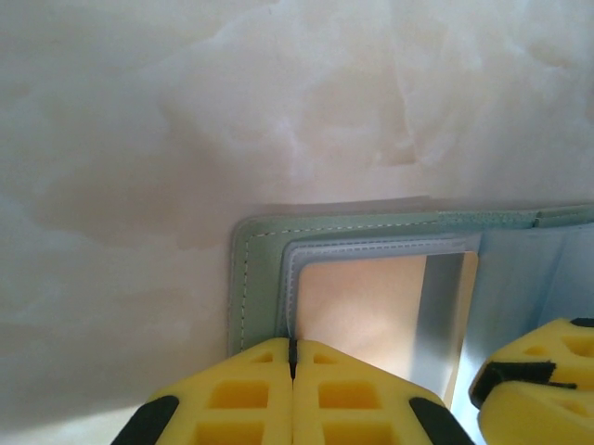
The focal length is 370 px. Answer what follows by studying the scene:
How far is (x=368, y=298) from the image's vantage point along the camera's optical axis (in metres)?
0.105

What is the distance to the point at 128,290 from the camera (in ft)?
0.253

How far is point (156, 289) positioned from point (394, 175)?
66 millimetres

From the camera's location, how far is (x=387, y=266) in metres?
0.104

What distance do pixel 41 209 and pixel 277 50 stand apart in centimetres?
5.4

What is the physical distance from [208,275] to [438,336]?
3.28 inches

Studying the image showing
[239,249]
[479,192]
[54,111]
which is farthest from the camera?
[479,192]

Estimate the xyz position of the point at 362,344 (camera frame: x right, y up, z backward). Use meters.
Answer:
(0.021, -0.036, -0.109)

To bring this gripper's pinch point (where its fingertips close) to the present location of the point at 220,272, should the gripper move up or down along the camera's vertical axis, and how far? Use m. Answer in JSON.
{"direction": "up", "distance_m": 0.023}

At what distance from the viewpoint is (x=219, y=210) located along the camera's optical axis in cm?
8.0

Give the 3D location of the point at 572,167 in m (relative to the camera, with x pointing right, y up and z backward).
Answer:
(0.101, 0.021, -0.130)

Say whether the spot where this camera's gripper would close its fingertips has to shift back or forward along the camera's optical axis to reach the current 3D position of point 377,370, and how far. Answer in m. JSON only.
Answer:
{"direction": "back", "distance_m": 0.020}

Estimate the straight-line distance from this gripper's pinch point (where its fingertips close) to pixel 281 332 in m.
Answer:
0.007

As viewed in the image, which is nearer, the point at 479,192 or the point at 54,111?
the point at 54,111

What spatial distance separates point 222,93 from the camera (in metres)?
0.073

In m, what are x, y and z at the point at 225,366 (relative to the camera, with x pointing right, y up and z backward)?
(-0.013, -0.029, -0.075)

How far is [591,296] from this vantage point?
0.142 meters

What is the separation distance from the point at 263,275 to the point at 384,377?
35 mm

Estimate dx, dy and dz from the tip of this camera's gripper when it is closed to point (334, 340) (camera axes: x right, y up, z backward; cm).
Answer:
(1.2, 0.1, -1.0)

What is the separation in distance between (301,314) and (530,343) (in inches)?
2.54

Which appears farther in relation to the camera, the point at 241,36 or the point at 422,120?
the point at 422,120

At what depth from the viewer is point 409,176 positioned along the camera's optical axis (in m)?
0.099

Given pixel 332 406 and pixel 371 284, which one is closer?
pixel 332 406

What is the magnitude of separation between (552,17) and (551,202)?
0.203 ft

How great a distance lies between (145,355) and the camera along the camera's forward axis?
0.084 meters

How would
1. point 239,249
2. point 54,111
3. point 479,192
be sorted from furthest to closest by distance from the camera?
point 479,192 > point 239,249 > point 54,111

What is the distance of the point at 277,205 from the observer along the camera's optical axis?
8.6 centimetres
